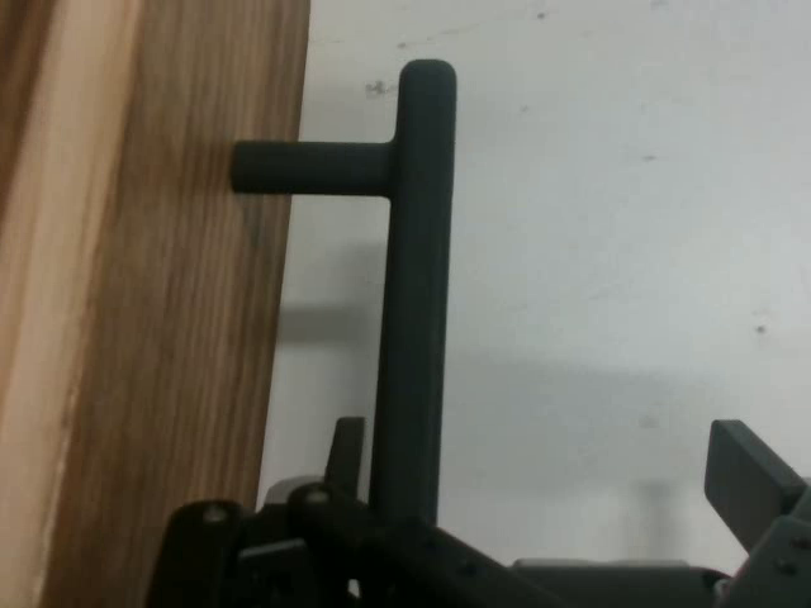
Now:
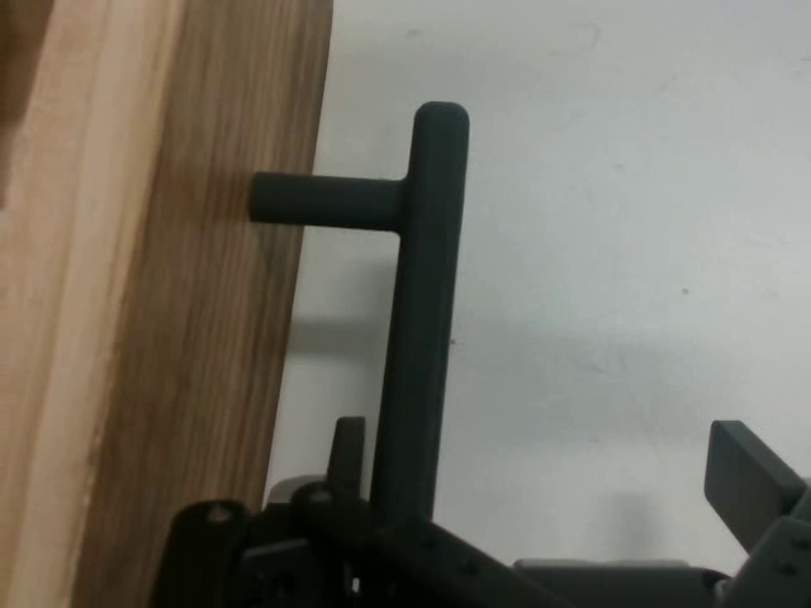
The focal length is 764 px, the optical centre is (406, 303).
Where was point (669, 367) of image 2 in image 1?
out of view
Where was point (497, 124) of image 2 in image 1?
[768, 80]
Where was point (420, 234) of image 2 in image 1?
moved
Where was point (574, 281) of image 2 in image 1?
out of view
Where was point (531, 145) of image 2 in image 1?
out of view
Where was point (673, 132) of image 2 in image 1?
out of view
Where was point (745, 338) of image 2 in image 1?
out of view
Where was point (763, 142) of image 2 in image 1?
out of view
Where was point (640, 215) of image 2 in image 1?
out of view
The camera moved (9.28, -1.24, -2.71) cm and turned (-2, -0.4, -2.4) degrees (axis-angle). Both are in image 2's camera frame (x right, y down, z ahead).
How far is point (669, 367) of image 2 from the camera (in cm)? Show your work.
Same point in image 1: out of view, so can't triangulate
Depth: about 25.0 cm
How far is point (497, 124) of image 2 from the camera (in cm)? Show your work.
Same point in image 1: (768, 80)
Lens distortion: small
With the camera's turn undone = (768, 80) rotated by (2, 0.4, 2.4) degrees = (788, 66)
Disparity in x = 788 - 497 = 291 px
Pixels from centre = 788 - 406 = 382 px
Depth = (focal length * move right - pixels from centre * move ahead) / disparity = (764 * 9.28 - 382 * (-2.71)) / 291 = (7089.92 - (-1035.22)) / 291 = 8125.14 / 291 = 27.9 cm
